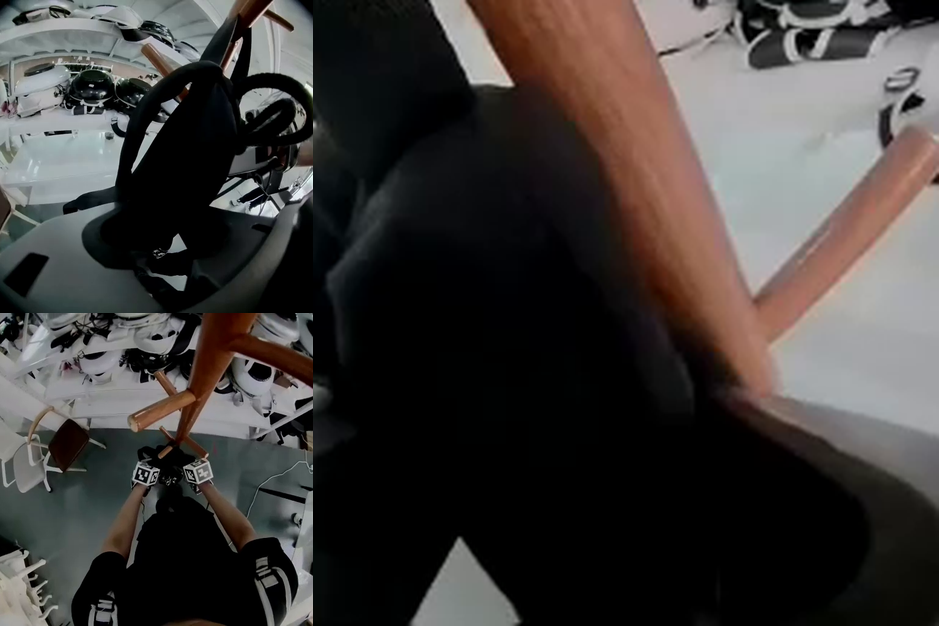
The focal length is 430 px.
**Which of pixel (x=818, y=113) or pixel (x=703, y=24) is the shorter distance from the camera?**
pixel (x=818, y=113)

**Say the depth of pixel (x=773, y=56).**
505 millimeters

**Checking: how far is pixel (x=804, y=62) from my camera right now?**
495 millimeters

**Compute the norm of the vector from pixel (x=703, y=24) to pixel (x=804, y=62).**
226 millimeters

